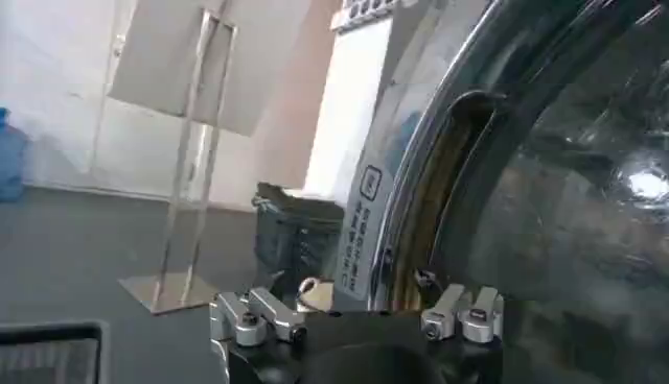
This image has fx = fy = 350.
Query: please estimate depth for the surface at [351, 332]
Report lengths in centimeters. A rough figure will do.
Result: ~14 cm.
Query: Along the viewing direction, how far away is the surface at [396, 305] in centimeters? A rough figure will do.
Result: ~24 cm.
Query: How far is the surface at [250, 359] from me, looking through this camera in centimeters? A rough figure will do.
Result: ~12 cm.
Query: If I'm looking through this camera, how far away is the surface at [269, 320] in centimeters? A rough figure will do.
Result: ~14 cm.
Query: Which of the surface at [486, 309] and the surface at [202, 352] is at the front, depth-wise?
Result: The surface at [486, 309].
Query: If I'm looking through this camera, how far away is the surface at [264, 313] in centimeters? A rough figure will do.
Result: ~15 cm.
